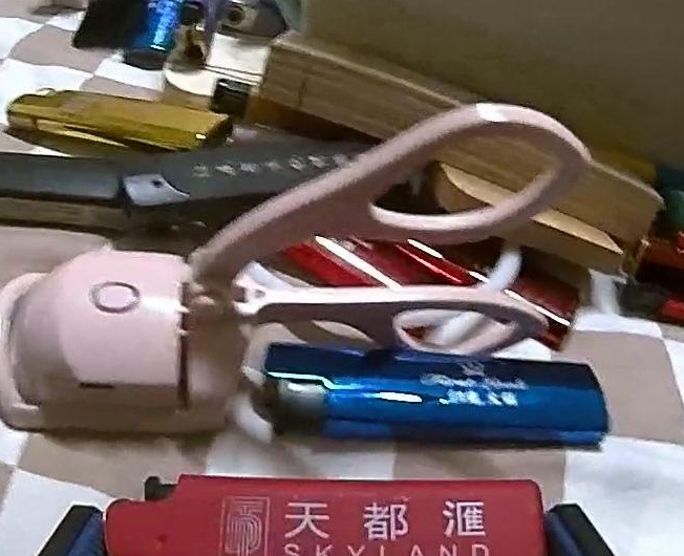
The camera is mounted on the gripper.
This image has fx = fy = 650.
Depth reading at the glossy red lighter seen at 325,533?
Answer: 0.102 metres
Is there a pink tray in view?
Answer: no
